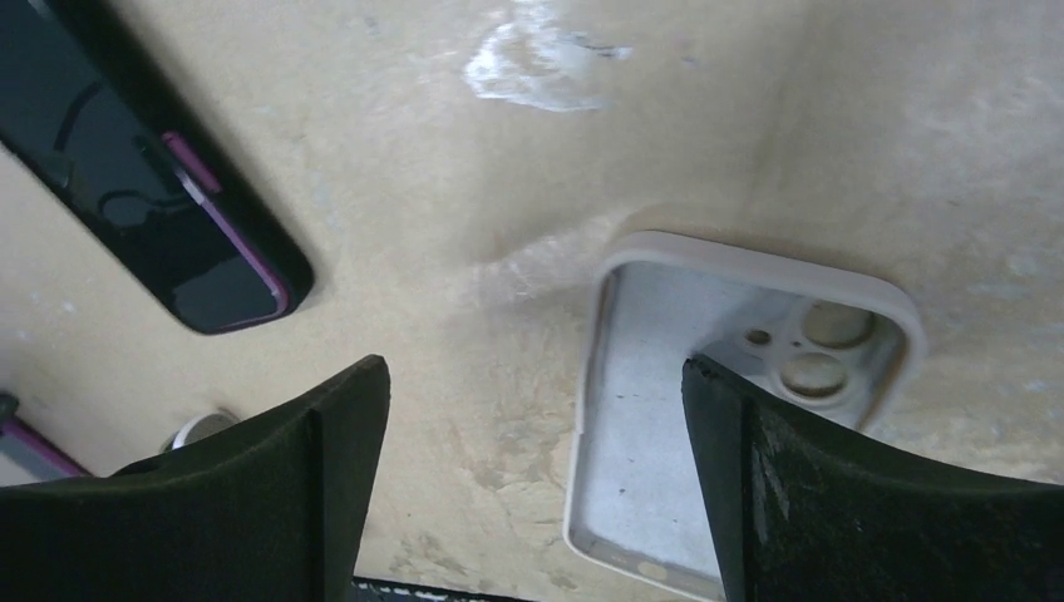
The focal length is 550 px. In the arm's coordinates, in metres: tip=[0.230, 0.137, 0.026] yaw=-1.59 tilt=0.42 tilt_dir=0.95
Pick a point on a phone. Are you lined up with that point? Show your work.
Phone: at (101, 131)
Spot straight below the gripper: (557, 326)
Gap right in the image: about -0.133 m
Gap up in the image: about 0.049 m
Image right, in the arm's axes = (cos(yaw), sin(yaw)) = (cos(-1.59), sin(-1.59)) = (-0.019, -1.000)
Image up, in the arm's axes = (-sin(yaw), cos(yaw)) = (1.000, -0.019)
Move = gap right * image right + gap up * image up = -0.133 * (-0.019, -1.000) + 0.049 * (1.000, -0.019) = (0.052, 0.132) m
Goal = tip + move = (0.230, 0.137) + (0.052, 0.132) = (0.282, 0.269) m
Length of the move = sqrt(0.052^2 + 0.132^2) = 0.142 m
Lined up (within 0.02 m)? 0.142 >= 0.02, so no
